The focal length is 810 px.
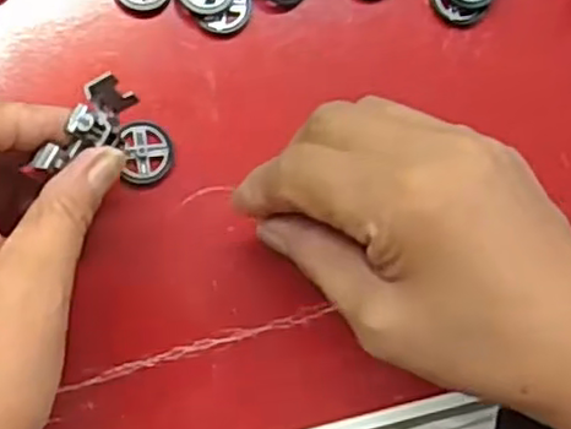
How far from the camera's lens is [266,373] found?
354 mm

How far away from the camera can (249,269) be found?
35.7cm

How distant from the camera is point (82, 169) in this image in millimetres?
296

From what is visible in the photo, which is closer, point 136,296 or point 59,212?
point 59,212

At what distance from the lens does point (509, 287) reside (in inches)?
10.12

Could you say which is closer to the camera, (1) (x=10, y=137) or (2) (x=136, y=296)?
(1) (x=10, y=137)

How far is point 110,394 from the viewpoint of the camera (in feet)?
1.127

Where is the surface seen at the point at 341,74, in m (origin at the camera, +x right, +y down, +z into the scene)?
(0.025, -0.065, 0.375)

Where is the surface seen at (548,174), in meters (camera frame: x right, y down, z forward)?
(0.125, -0.019, 0.397)

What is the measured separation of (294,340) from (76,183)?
123 mm

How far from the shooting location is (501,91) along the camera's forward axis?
39.0 centimetres

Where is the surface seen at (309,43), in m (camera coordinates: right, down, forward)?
(0.011, -0.080, 0.375)

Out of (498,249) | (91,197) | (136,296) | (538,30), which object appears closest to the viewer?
(498,249)

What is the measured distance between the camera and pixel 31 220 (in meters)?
0.281

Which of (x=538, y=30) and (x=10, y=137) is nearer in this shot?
(x=10, y=137)

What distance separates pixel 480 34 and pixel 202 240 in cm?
16.4

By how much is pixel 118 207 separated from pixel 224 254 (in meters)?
0.051

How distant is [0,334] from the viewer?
252mm

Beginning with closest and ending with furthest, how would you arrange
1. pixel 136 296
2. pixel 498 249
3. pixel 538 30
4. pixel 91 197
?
pixel 498 249, pixel 91 197, pixel 136 296, pixel 538 30

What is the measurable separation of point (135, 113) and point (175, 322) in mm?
94

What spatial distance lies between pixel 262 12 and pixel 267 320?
0.462 ft

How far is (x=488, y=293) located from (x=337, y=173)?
2.35 inches

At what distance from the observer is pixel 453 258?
252 mm
